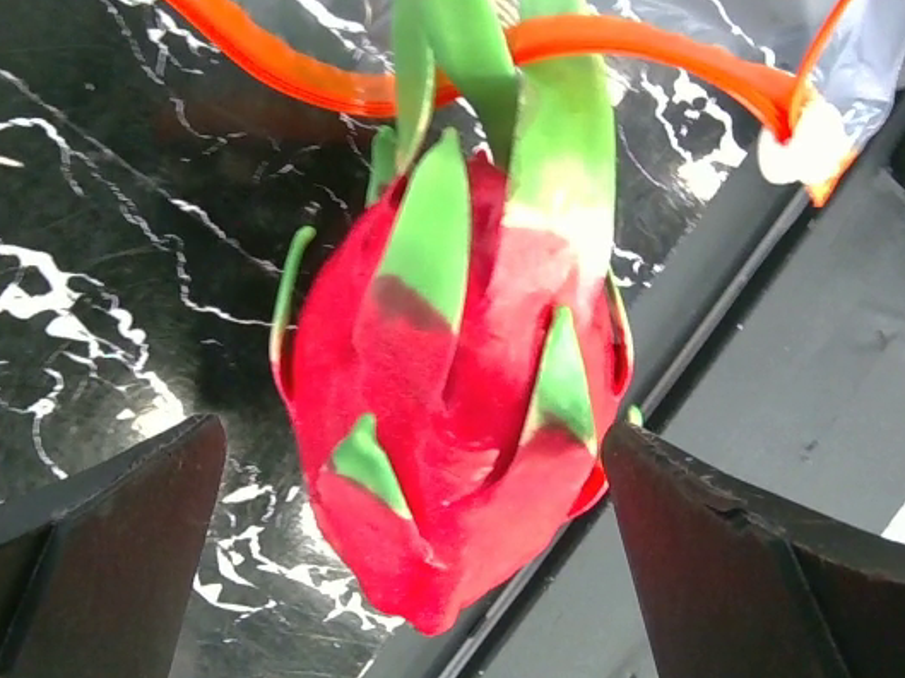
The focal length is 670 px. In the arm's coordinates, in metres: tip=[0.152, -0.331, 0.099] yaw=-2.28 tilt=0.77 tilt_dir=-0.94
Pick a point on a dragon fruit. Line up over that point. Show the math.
Dragon fruit: pixel (455, 365)
Where the gripper would land: (413, 436)
Gap right in the image ~ 0.009 m
Gap up in the image ~ 0.016 m
Image right, in the arm's axes = (cos(yaw), sin(yaw)) = (cos(-2.28), sin(-2.28)) = (-0.651, -0.759)
Image up, in the arm's axes = (-sin(yaw), cos(yaw)) = (0.759, -0.651)
Move = gap right * image right + gap up * image up = 0.009 * (-0.651, -0.759) + 0.016 * (0.759, -0.651) = (0.006, -0.017) m
Target = tip + move = (0.152, -0.331) + (0.006, -0.017) = (0.158, -0.348) m
Length of the move = sqrt(0.006**2 + (-0.017)**2) = 0.018 m
Lined up before the move (within 0.02 m)? 0.018 < 0.02, so yes
